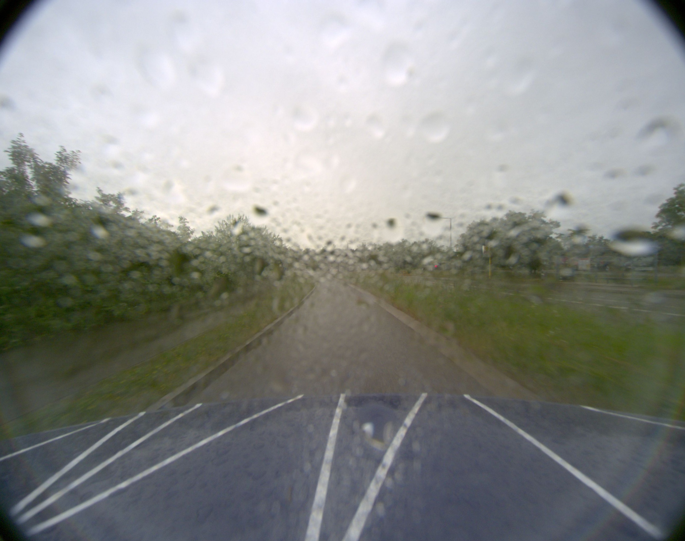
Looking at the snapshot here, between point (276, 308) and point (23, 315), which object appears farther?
point (276, 308)

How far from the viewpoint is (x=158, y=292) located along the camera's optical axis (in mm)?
9378

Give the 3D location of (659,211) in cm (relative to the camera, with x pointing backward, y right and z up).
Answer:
(-2030, 2663, 518)

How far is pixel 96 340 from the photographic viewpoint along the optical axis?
643 centimetres

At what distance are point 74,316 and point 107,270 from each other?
2783 millimetres

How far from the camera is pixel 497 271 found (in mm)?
28428

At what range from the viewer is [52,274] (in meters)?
6.24

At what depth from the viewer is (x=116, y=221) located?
34.2 feet

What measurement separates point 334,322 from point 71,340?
6724mm

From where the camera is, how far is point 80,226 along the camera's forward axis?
9968mm

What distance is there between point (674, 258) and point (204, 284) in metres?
43.2

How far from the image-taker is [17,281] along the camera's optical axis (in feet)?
17.8

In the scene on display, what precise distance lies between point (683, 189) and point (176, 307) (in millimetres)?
38066

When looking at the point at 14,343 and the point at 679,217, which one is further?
the point at 679,217

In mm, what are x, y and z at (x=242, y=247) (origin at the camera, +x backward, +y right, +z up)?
(-23931, -10092, 2588)

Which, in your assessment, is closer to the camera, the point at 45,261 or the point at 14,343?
the point at 14,343

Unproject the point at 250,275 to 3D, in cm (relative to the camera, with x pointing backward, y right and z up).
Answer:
(-2709, -1046, -26)

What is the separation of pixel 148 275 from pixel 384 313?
10.1 m

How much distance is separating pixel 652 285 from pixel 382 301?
53.5 ft

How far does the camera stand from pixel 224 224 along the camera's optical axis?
26033mm

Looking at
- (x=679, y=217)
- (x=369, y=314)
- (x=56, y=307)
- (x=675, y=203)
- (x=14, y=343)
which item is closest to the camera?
(x=14, y=343)

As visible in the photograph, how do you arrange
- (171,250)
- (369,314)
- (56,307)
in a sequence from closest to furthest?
(56,307) → (369,314) → (171,250)

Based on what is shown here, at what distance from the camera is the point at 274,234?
27.3m
